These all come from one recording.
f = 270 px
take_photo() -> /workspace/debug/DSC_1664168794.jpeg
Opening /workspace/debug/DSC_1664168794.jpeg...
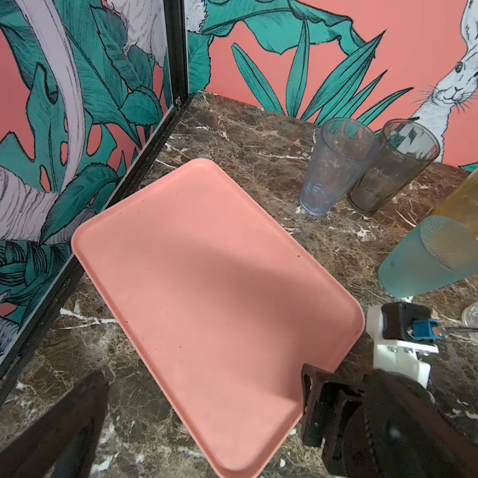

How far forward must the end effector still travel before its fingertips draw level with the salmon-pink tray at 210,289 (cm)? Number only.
25.5

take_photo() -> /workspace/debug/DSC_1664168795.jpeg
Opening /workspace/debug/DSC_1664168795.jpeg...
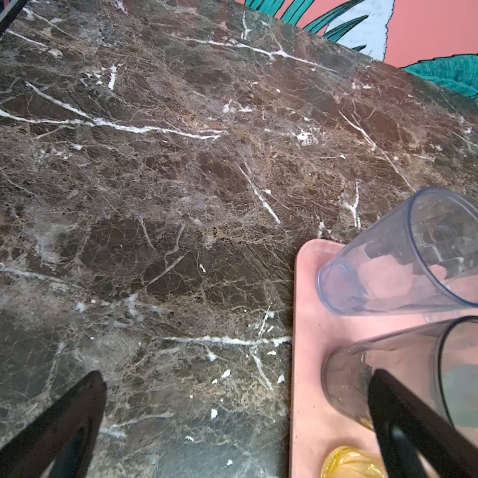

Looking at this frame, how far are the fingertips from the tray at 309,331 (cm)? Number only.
20.9

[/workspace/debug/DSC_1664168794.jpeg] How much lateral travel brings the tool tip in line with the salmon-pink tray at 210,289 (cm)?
3.0 left

